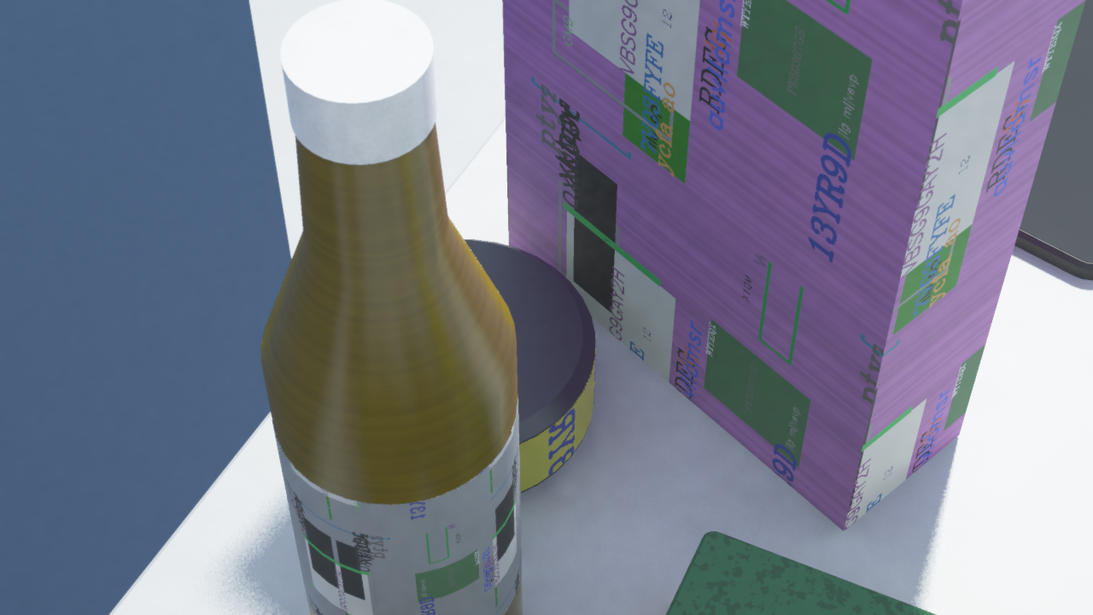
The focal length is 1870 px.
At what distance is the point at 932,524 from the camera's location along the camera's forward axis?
22.40 inches

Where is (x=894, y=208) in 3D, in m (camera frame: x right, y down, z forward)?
(0.086, -0.024, 0.461)

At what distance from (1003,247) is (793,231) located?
6.1cm

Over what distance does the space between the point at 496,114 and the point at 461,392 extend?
4.226 ft

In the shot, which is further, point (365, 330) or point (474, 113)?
point (474, 113)

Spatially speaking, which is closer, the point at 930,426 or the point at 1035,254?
the point at 930,426

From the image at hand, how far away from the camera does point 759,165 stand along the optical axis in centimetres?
49.7

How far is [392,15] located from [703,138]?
0.157 m

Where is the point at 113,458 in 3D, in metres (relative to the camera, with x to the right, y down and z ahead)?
(-0.266, 0.093, 1.147)

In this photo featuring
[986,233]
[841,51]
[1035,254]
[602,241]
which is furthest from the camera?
[1035,254]

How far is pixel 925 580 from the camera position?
55.7 cm

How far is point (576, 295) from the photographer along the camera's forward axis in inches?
23.00

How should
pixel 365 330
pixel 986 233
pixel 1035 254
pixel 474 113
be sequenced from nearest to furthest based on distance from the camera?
pixel 365 330 < pixel 986 233 < pixel 1035 254 < pixel 474 113

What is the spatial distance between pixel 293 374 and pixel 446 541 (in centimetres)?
6.4

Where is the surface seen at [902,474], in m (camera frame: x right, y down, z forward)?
(0.109, 0.051, 0.573)

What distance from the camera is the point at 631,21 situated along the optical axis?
50.7cm

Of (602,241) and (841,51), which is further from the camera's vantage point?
(602,241)

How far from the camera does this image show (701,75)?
1.625 ft

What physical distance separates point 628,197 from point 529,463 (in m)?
0.085

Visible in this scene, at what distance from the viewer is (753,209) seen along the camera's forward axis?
1.674 feet

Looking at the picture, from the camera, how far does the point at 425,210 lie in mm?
389

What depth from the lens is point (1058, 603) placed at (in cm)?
55.2

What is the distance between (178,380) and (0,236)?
0.249 m
